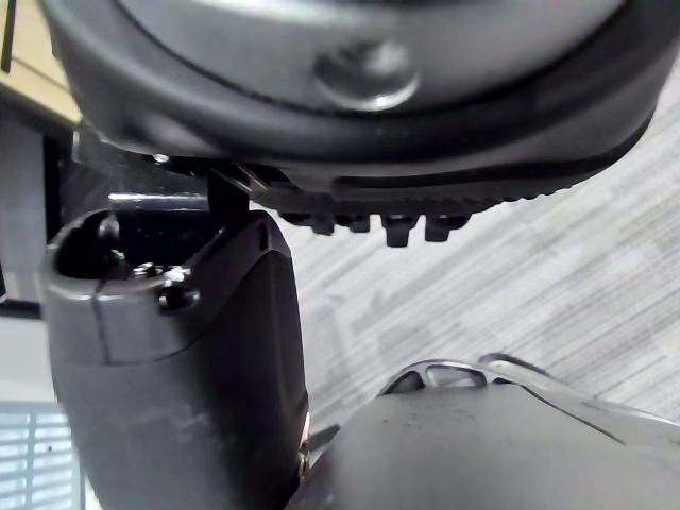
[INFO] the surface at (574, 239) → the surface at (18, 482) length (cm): 81
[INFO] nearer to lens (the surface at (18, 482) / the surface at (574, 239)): surface at (18, 482)
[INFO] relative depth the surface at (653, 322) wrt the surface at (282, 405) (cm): 45
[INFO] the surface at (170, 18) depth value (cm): 4
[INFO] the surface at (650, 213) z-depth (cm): 54
